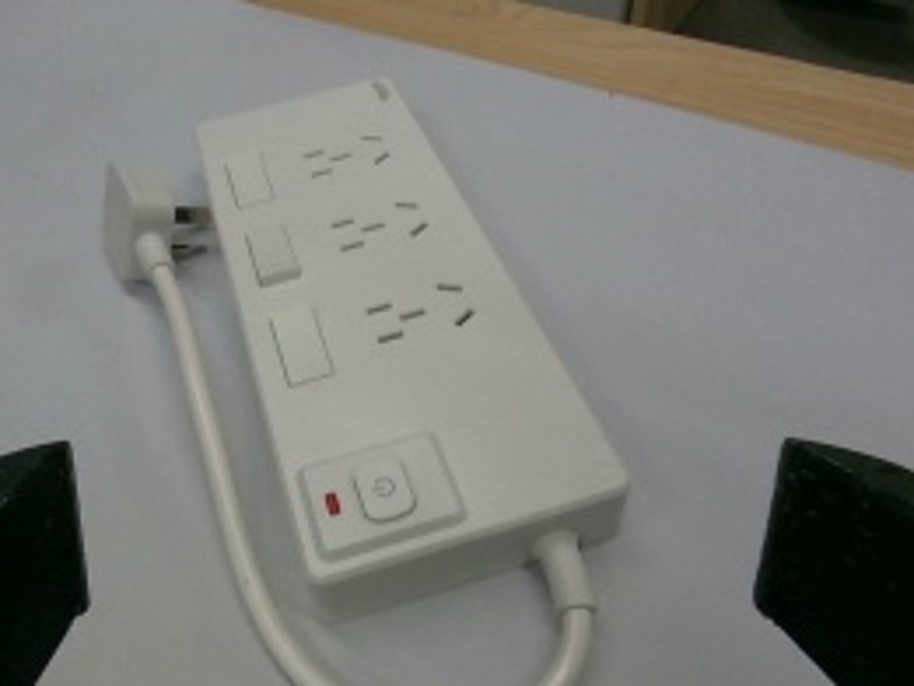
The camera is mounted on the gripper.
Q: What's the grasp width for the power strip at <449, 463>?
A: Roughly 0.083 metres.
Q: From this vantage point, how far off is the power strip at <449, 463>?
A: It's roughly 0.200 metres from the lens.
